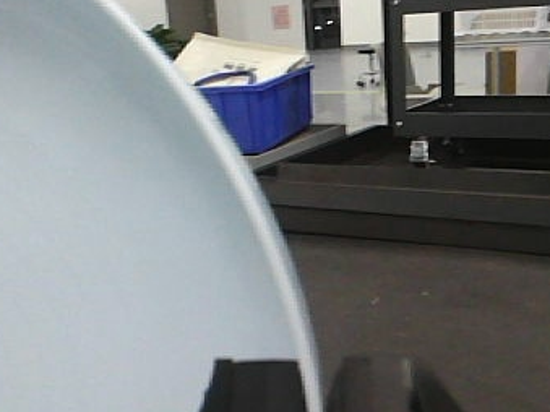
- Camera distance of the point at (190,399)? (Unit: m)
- Estimated at 0.15 metres.
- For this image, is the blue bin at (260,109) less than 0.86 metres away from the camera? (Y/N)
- N.
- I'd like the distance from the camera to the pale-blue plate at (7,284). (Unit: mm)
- 158 millimetres from the camera.
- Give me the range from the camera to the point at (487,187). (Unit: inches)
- About 49 inches.
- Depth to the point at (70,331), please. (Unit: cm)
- About 15 centimetres.
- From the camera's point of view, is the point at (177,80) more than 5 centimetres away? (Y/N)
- Y.
